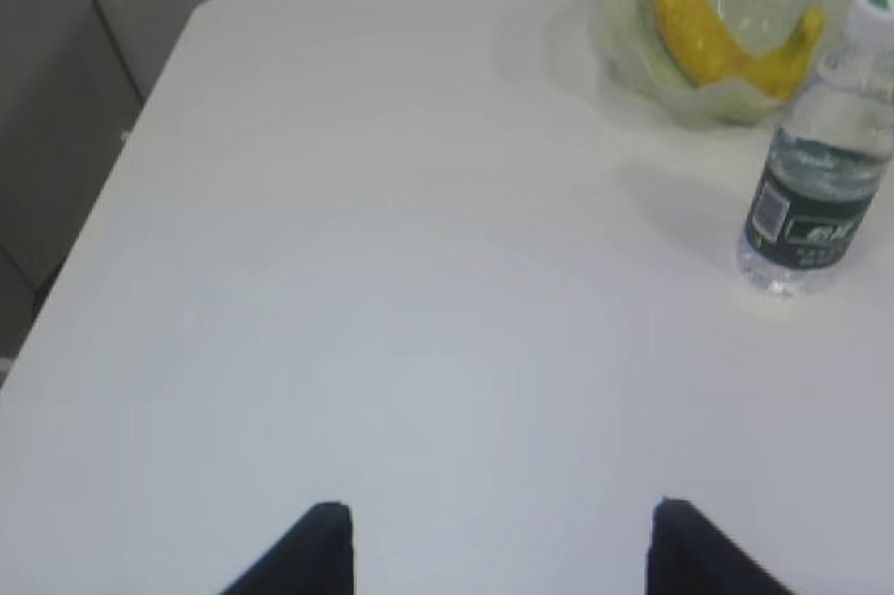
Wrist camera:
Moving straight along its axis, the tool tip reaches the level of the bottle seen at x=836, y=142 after 29.0 cm.
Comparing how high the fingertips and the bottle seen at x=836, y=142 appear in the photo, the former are lower.
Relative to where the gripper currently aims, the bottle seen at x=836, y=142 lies 16.5 cm to the right and 3.2 cm up.
